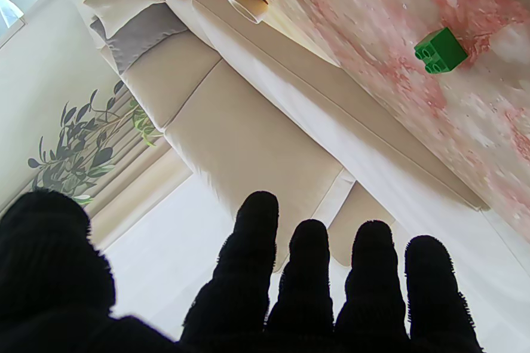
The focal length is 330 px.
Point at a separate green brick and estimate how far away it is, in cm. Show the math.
Pixel: (440, 52)
Endpoints: (427, 35), (452, 69)
Span in pixels = √((452 − 427)² + (69 − 35)²) = 42 px
Real span ≈ 3.5 cm
Depth = focal length × real span ÷ span in pixels = 330 × 3.5 ÷ 42 = 27.5 cm
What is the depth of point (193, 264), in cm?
62.0
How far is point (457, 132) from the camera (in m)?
0.39
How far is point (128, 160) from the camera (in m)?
0.69
